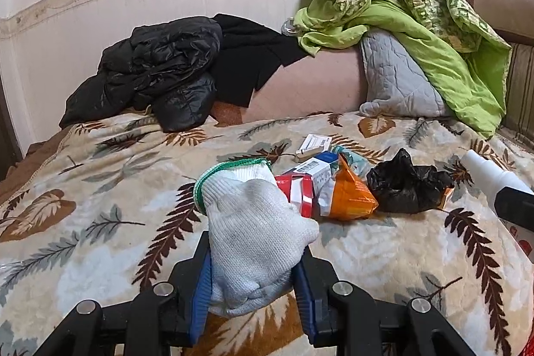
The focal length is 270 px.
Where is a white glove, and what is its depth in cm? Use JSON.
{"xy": [254, 228], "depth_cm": 9.9}
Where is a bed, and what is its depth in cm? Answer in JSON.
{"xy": [83, 184], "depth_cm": 41.9}
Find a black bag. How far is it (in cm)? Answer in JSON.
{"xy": [405, 186], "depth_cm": 29.5}
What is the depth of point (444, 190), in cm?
26.4
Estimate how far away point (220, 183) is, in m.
0.13
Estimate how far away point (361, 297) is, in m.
0.07
